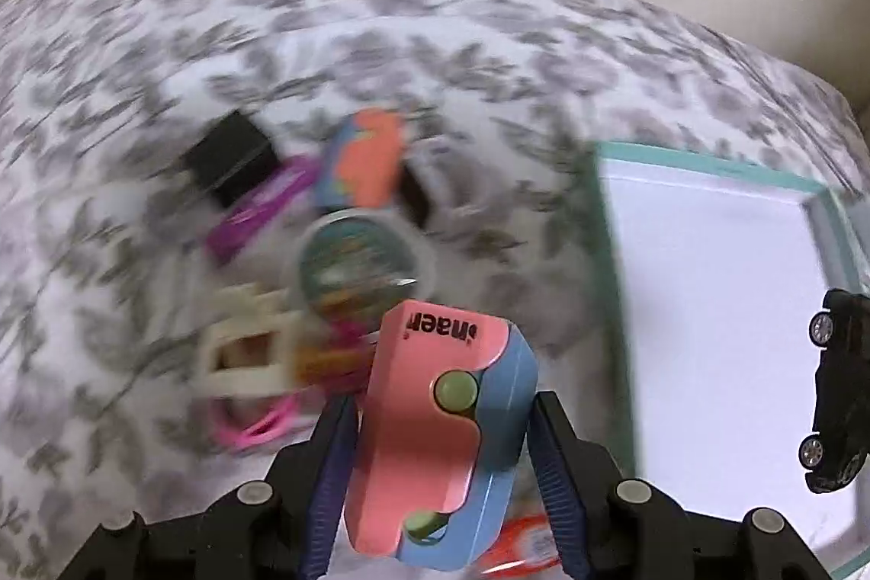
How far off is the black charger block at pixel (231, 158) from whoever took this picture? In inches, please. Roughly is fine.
about 9 inches
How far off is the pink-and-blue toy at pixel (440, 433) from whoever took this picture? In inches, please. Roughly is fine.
about 4 inches
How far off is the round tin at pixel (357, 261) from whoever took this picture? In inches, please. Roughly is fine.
about 9 inches
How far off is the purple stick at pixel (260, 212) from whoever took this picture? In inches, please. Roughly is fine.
about 10 inches
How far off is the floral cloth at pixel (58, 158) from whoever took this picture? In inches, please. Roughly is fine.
about 10 inches
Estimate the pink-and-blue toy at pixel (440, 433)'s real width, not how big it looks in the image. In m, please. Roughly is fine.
about 0.04 meters
